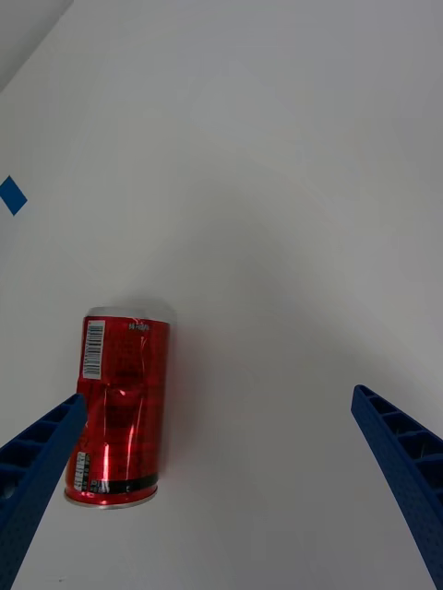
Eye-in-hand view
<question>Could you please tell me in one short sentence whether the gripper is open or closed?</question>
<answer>The gripper is open.</answer>
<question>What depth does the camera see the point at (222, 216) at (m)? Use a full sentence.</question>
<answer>The camera is separated from the point at (222, 216) by 0.244 m.</answer>
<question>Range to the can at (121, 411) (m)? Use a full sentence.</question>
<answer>The distance from the camera to the can at (121, 411) is 0.192 m.</answer>
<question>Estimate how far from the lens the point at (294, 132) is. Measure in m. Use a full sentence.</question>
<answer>The camera is separated from the point at (294, 132) by 0.238 m.</answer>
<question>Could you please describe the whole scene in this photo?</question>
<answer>A shiny red can with a barcode lies on a plain white or light gray surface, toward the lower left. Two dark blue gripper fingers reach in from the left and right edges, and a small blue patch is visible at the far left. The rest of the surface looks empty.</answer>
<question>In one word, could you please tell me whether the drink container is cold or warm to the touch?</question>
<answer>Unknown</answer>
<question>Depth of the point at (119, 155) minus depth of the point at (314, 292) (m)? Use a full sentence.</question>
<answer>Seen from the camera, the point at (119, 155) lies further off than the point at (314, 292) by about 0.067 m.</answer>
